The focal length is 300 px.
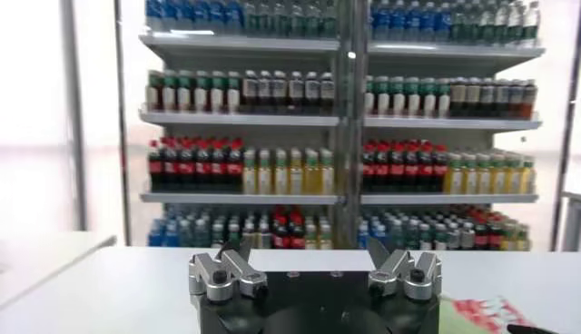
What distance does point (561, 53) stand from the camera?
164.0 cm

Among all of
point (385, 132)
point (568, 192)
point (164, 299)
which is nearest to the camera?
point (164, 299)

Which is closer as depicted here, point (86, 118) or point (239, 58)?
point (239, 58)

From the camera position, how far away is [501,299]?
0.41 metres

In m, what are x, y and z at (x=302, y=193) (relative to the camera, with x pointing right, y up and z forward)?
(0.056, -0.101, 1.389)

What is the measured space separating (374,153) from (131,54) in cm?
139.0

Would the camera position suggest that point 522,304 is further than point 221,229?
No

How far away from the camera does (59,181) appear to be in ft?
6.39

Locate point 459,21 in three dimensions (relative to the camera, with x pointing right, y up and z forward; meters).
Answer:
(0.809, 0.719, 1.419)

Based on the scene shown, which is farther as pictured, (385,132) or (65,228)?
(65,228)

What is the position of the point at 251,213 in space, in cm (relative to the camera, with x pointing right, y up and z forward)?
(-20.6, -21.8, 156.1)

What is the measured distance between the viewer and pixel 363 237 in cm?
138.9

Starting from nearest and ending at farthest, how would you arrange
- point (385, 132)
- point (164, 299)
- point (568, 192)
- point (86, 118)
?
point (164, 299)
point (568, 192)
point (385, 132)
point (86, 118)

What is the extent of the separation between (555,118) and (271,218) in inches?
62.14

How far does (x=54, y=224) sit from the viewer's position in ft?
6.48

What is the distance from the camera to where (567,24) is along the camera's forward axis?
64.62 inches

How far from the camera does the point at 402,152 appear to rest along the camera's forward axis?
140.4cm

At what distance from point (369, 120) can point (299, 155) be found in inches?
13.95

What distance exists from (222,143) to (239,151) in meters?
0.12

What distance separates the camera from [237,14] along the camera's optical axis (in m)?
1.33

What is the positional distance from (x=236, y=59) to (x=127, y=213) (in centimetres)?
91.5

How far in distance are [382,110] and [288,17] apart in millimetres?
601

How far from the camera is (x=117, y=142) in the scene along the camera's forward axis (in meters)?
2.00
